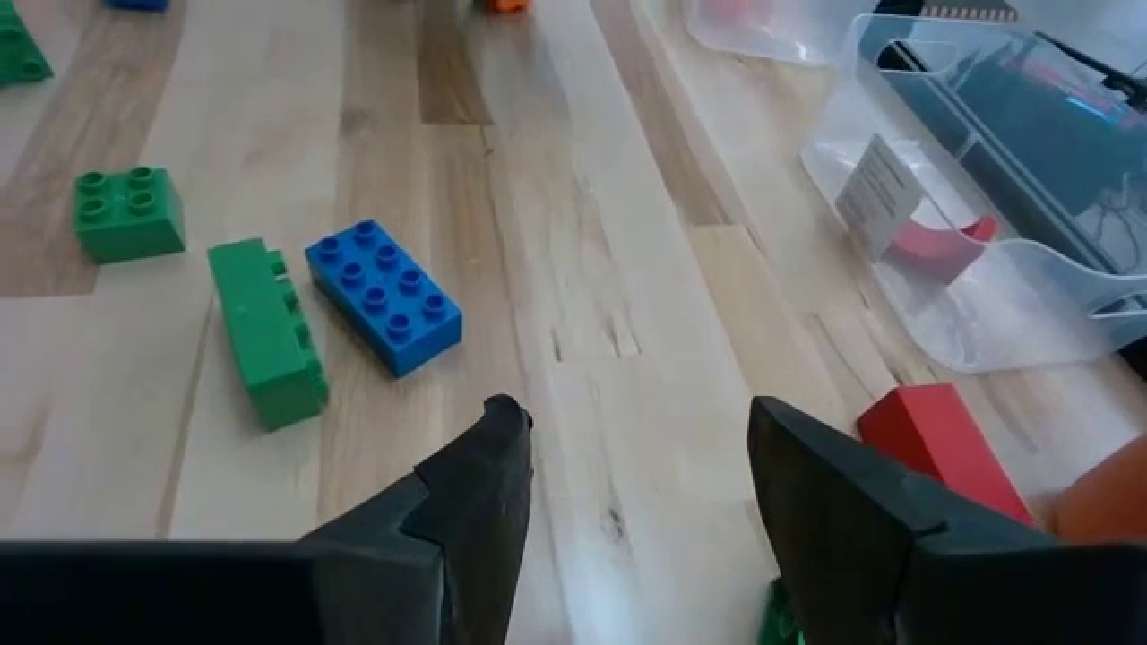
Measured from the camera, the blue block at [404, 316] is 22.2 cm away.
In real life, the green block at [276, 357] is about 7.0 cm long.
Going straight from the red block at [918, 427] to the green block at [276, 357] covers 23.6 cm.
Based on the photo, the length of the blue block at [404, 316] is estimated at 6.5 cm.
